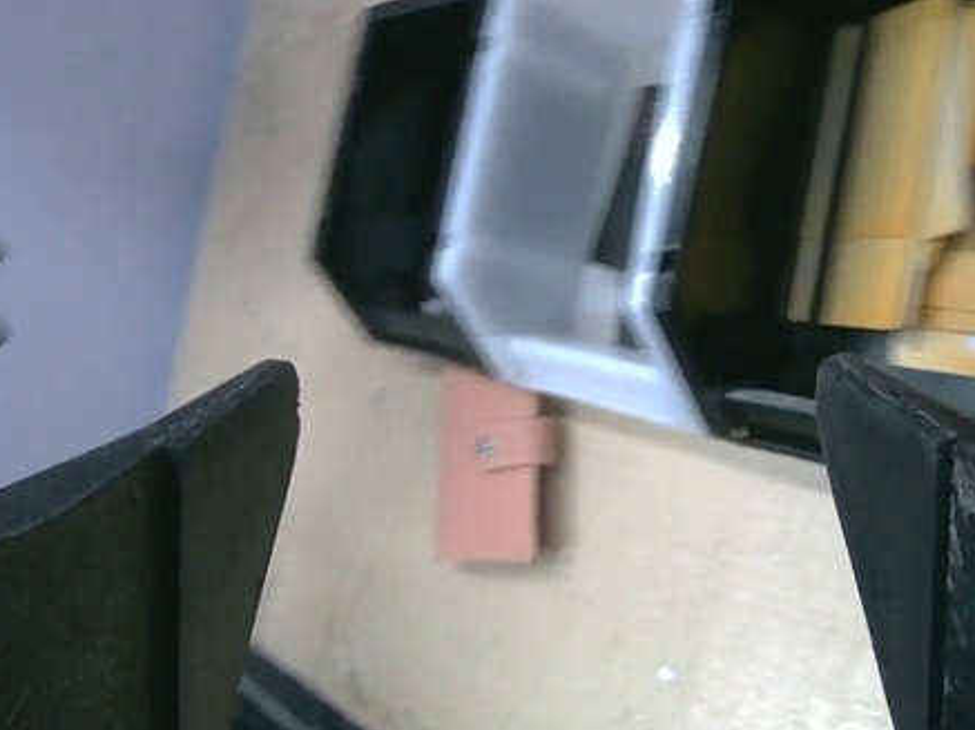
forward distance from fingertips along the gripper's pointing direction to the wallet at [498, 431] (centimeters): 12.3
